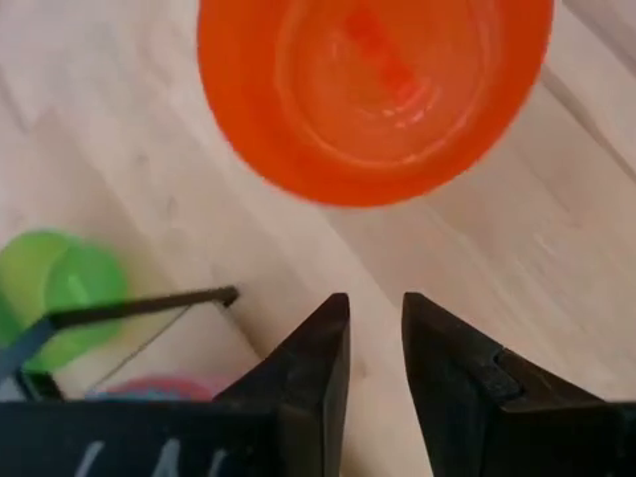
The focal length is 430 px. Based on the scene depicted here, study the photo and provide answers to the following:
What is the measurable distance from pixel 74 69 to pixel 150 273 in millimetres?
215

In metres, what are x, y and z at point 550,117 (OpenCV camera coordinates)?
(0.168, -0.088, 0.300)

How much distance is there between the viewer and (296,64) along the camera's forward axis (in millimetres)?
183

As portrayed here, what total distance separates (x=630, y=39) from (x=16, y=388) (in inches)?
22.57

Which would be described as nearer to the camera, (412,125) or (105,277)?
(412,125)

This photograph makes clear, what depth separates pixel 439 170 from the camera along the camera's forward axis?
0.506 ft

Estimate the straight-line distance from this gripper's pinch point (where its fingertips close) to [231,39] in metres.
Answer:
0.12

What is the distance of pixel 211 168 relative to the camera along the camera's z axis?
1.241 ft

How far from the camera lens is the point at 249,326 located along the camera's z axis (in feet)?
1.18

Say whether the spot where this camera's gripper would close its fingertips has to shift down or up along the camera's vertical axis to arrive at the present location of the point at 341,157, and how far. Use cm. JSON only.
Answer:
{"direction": "up", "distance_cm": 5.4}

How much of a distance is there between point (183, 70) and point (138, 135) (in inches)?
2.83

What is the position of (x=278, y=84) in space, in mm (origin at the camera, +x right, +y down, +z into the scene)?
(-16, -65, 183)

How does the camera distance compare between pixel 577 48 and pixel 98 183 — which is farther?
pixel 98 183

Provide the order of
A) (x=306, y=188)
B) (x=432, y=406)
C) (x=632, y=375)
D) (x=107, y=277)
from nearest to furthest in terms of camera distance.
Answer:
1. (x=432, y=406)
2. (x=306, y=188)
3. (x=632, y=375)
4. (x=107, y=277)

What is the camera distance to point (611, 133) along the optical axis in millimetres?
288

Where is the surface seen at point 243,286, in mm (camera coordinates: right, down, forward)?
(-62, 41, 364)

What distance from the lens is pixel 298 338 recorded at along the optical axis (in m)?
0.08

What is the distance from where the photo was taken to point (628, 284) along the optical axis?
0.923ft

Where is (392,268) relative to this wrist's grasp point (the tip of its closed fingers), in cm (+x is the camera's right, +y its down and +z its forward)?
(4.1, 0.3, 22.0)

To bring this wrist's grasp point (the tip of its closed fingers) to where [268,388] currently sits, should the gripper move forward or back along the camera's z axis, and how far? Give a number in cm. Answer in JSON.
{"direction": "back", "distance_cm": 4.7}

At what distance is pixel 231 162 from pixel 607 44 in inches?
11.80

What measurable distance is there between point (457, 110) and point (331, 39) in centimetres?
6.1

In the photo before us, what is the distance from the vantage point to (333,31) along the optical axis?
0.18 m

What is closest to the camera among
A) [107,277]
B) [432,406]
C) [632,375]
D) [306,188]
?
[432,406]

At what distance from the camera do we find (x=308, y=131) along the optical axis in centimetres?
18.3

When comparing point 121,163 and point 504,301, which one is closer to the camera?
point 504,301
